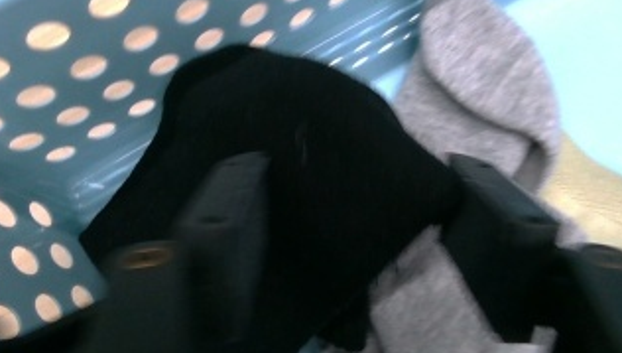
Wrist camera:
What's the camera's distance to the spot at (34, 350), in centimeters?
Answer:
Somewhere near 6.3 cm.
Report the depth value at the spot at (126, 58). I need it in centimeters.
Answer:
Maybe 11.7 cm.
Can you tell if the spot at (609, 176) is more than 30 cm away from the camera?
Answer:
No
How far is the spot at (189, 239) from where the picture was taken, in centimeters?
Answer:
Its depth is about 7.1 cm.
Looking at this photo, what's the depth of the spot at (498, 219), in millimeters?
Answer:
75 mm, roughly.
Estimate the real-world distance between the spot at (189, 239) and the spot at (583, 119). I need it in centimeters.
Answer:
Roughly 15.2 cm.
